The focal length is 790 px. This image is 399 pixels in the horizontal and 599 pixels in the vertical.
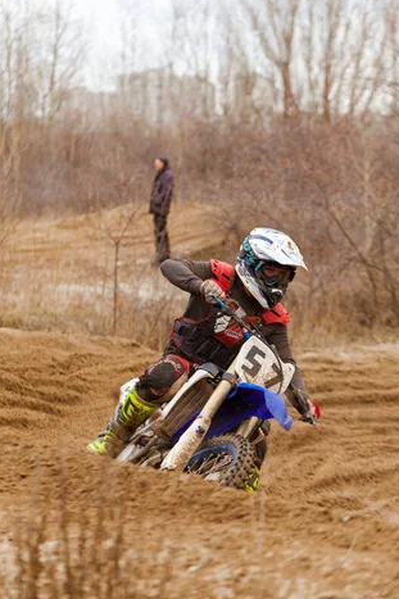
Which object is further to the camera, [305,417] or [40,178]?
[40,178]

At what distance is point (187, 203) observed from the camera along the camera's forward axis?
21.9 meters

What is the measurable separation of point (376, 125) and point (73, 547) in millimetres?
17974

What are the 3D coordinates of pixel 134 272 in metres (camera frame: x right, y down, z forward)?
(-1.05, -0.43, 12.77)

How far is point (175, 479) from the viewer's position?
12.4 feet

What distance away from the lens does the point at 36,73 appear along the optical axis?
3025cm

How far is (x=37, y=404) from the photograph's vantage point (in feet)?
23.8

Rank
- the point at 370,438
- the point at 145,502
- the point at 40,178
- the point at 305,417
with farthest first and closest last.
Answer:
the point at 40,178, the point at 370,438, the point at 305,417, the point at 145,502

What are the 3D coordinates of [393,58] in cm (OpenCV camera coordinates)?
(406, -506, 1631)

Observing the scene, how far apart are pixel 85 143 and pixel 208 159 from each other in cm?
624

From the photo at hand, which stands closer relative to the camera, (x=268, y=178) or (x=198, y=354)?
(x=198, y=354)

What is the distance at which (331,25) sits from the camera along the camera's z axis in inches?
999

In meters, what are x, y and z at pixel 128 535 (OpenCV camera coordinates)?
(-0.27, 0.91, 3.10)

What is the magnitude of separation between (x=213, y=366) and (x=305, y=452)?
93.2 inches

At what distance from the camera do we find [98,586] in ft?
7.76

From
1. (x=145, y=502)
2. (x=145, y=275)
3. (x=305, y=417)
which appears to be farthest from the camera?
(x=145, y=275)

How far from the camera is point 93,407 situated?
748 centimetres

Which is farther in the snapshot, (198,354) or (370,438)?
(370,438)

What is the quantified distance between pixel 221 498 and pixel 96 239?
1098 cm

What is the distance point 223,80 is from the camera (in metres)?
30.5

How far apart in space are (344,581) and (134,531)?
87 cm

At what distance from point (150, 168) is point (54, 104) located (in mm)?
6470

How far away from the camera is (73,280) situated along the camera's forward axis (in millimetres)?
12929
